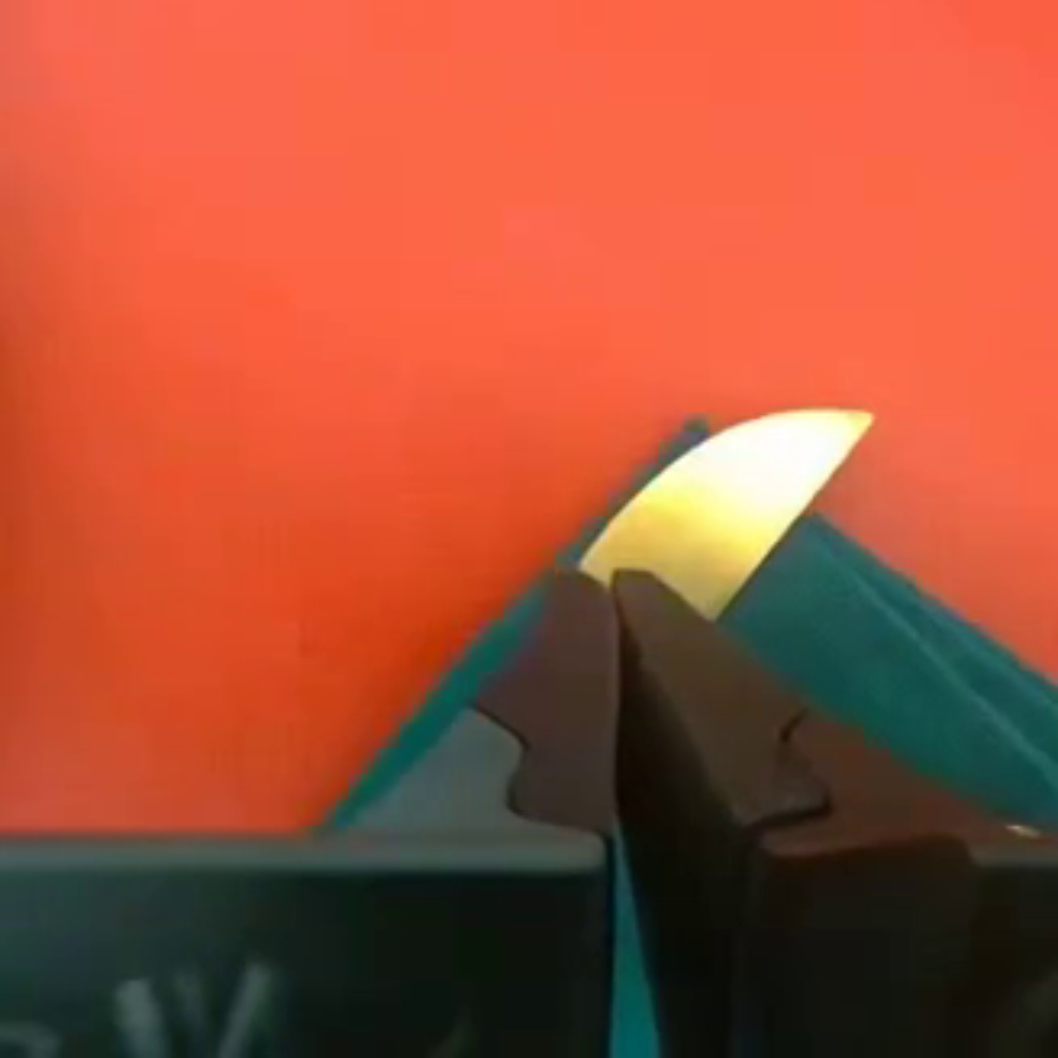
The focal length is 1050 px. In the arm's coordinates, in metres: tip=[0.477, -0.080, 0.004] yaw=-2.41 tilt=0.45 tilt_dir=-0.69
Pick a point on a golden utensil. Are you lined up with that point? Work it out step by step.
Golden utensil: at (737, 495)
Spot straight below the gripper: (602, 648)
Error right in the picture: about 0.015 m
Error up in the picture: about 0.017 m
Picture right, in the arm's axes = (cos(yaw), sin(yaw)) = (cos(-2.41), sin(-2.41)) = (-0.744, -0.668)
Picture up, in the arm's axes = (-sin(yaw), cos(yaw)) = (0.668, -0.744)
Move = error right * picture right + error up * picture up = 0.015 * (-0.744, -0.668) + 0.017 * (0.668, -0.744) = (0.000, -0.023) m
Goal = tip + move = (0.477, -0.080) + (0.000, -0.023) = (0.477, -0.103) m
Length of the move = sqrt(0.000^2 + (-0.023)^2) = 0.023 m
Lined up (within 0.02 m)? 0.023 >= 0.02, so no
